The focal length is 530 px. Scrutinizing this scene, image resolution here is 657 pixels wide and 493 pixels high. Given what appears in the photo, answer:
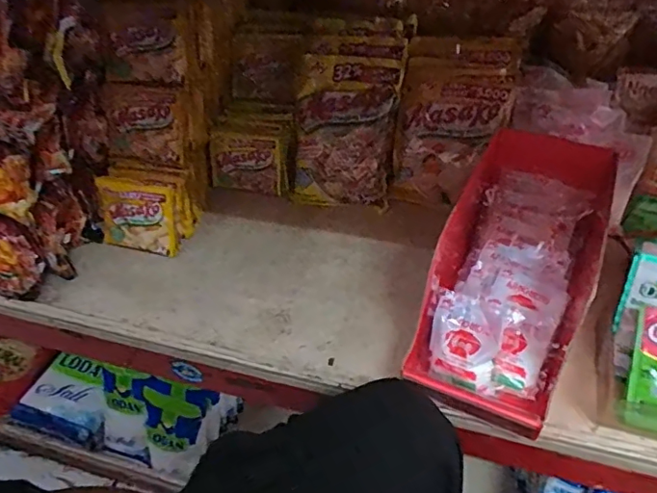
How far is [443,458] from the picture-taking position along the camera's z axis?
387 mm

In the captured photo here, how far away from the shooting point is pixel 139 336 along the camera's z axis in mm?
505

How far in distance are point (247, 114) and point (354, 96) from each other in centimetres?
13.7

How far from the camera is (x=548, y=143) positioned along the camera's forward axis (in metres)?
0.509

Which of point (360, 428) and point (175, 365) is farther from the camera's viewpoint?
point (175, 365)

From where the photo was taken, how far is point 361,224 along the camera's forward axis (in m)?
0.610

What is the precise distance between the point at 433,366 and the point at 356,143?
0.276 m

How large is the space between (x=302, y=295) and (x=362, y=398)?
15.4 centimetres

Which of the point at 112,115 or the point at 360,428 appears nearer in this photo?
the point at 360,428

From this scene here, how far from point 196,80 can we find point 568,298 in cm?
42.2

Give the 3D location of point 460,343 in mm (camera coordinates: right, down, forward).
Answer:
(105, 76, 422)

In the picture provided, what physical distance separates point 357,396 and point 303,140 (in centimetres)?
31.8

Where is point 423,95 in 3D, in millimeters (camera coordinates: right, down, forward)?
(106, -168, 595)

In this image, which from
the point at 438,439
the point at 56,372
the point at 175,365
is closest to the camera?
the point at 438,439

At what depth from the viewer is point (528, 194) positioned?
52.4 centimetres

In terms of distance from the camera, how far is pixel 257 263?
1.865ft

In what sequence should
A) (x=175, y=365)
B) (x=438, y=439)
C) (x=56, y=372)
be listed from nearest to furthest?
(x=438, y=439)
(x=175, y=365)
(x=56, y=372)

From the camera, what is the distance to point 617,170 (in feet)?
1.615

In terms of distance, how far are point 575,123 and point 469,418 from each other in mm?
307

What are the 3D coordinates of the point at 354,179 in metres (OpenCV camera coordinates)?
(0.030, -0.076, 0.608)

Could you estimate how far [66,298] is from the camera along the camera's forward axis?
0.554m

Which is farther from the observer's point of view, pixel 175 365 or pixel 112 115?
pixel 112 115

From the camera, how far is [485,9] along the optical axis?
0.617 m
